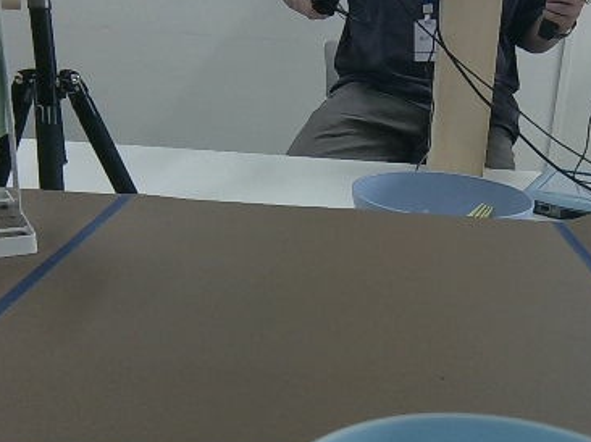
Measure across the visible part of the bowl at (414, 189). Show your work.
Real size ≈ 19.6 cm
Edge pixels: (352, 187), (531, 199)
Size in pixels = √((531 − 352)² + (199 − 187)²) = 179 px
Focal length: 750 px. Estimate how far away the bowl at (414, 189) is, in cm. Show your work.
Distance = focal length × real size ÷ size in pixels = 750 × 19.6 ÷ 179 = 82.1 cm
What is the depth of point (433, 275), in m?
0.55
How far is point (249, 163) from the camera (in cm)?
127.0
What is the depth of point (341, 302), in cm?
49.3
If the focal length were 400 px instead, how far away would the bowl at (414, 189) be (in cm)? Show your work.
Distance = focal length × real size ÷ size in pixels = 400 × 19.6 ÷ 179 = 43.8 cm
